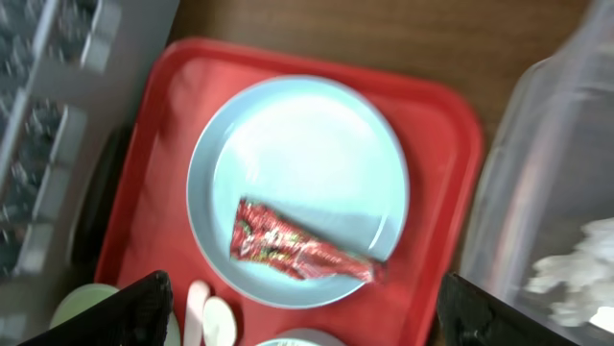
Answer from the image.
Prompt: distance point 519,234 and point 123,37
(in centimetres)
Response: 32.5 cm

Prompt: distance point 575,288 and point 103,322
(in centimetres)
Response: 25.6 cm

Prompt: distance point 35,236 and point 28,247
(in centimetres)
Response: 1.0 cm

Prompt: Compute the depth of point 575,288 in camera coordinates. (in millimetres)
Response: 197 mm

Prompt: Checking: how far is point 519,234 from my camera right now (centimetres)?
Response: 13.7 cm

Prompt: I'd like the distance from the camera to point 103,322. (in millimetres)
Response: 64 mm

